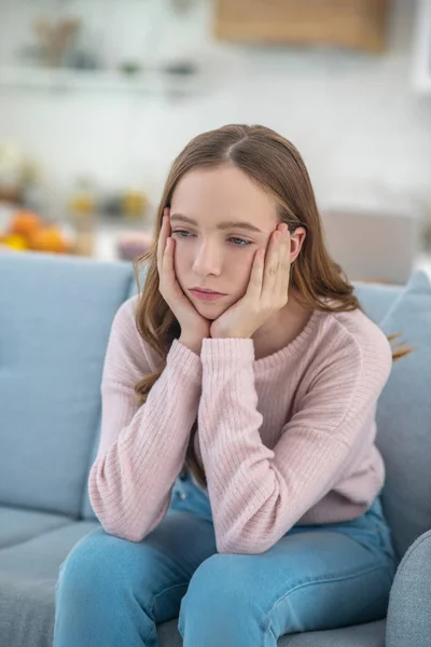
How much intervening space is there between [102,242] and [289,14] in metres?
1.46

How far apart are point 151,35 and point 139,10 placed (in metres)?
0.15

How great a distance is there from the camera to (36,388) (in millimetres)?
2123

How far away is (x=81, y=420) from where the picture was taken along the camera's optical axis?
2078mm

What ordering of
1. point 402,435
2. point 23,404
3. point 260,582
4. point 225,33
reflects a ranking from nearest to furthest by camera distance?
1. point 260,582
2. point 402,435
3. point 23,404
4. point 225,33

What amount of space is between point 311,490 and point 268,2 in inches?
159

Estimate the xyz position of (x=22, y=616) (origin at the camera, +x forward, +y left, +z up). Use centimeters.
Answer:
(160, 31, -46)

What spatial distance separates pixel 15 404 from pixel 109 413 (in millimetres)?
559

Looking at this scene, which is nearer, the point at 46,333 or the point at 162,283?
the point at 162,283

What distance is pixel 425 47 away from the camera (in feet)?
16.2

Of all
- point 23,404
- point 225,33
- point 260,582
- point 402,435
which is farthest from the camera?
point 225,33

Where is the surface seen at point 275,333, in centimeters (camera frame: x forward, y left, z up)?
(164, -10, -2)

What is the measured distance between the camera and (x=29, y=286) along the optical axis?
7.24ft

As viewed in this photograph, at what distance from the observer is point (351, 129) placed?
17.5ft

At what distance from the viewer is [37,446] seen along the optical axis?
209cm

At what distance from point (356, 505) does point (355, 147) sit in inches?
155

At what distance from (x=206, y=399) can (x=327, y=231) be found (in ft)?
5.01

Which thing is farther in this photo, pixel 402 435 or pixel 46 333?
pixel 46 333

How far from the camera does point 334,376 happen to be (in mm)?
1536

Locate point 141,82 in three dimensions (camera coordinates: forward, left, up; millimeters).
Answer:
(5688, 415, 1354)

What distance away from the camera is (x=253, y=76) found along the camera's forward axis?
18.1 ft

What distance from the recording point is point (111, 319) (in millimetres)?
2119

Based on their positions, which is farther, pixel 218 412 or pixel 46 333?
pixel 46 333
